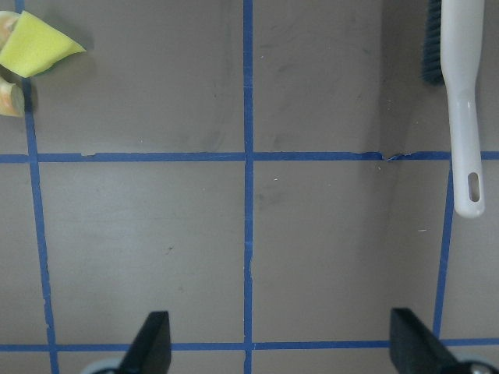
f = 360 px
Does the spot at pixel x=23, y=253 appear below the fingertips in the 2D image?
No.
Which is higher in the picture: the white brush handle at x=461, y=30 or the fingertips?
The white brush handle at x=461, y=30.
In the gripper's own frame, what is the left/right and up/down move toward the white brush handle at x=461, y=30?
Right 19 cm, then up 19 cm.
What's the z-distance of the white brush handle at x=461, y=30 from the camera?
34 cm.
